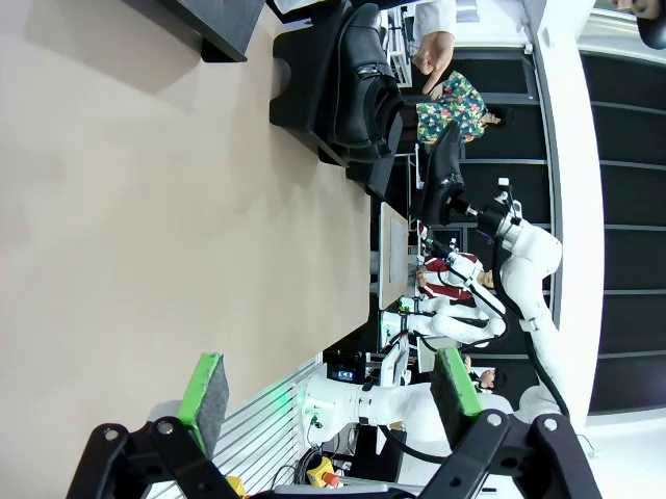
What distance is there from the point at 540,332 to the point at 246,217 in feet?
2.340

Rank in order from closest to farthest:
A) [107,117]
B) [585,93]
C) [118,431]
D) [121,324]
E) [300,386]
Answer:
[118,431]
[107,117]
[121,324]
[300,386]
[585,93]

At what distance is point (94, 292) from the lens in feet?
0.828

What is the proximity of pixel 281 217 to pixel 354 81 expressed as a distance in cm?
23.8

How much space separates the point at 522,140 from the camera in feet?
14.313

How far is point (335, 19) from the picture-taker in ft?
1.641

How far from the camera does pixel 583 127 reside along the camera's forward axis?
3.740 meters

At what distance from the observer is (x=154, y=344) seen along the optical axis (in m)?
0.317

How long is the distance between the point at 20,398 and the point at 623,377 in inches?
218.32

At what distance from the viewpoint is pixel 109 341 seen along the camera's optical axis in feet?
0.871

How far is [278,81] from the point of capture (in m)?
0.550

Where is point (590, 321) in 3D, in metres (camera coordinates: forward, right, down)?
(3.816, 3.158, 0.815)

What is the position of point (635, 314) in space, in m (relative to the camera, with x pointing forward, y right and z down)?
(3.634, 3.830, 0.750)

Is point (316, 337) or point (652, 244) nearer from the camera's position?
point (316, 337)

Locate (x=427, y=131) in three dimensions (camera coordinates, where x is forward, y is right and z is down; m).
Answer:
(2.998, 0.798, -1.043)

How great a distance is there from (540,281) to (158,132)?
0.843m

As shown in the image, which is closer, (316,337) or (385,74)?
(385,74)

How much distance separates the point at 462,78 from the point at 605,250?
283.7cm

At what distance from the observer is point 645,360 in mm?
3572

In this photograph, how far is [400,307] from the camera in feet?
8.755

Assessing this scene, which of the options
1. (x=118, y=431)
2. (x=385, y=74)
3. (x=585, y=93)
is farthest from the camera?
(x=585, y=93)

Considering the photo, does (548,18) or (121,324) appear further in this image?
(548,18)

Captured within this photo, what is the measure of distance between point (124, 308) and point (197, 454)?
0.239 m
